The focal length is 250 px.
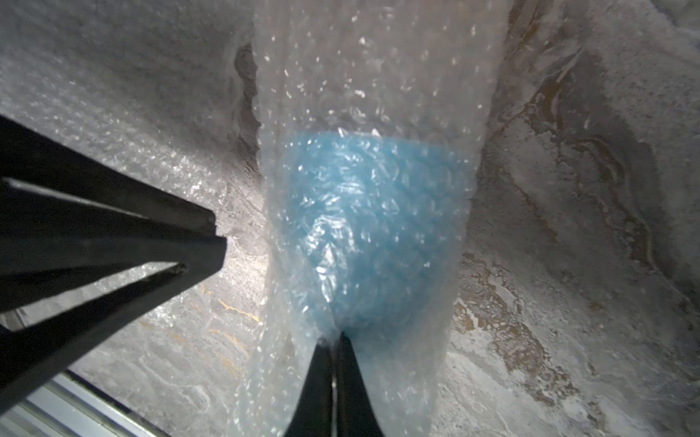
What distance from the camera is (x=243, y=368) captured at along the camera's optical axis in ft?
0.61

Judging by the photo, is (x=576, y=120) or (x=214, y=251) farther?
(x=576, y=120)

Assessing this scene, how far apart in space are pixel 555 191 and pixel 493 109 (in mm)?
63

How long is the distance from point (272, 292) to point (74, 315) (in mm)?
108

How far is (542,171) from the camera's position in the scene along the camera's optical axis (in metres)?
0.16

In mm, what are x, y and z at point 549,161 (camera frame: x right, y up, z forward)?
(134, 32, 158)

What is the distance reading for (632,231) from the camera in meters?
0.15

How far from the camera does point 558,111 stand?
6.13 inches

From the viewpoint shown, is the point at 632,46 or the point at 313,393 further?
the point at 632,46

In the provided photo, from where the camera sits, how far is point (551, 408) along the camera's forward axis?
16.5 centimetres

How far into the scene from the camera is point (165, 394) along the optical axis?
19.4cm

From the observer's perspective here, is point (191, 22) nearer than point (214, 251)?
No

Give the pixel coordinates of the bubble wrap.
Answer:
[375, 75]

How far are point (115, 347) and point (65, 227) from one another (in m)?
0.20

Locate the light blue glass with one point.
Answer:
(370, 227)

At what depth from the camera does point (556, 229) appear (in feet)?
0.52

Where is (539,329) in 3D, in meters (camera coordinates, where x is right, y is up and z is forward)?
(0.132, -0.071, 0.163)

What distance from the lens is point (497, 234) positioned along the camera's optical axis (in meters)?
0.16

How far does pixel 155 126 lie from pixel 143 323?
0.469 ft
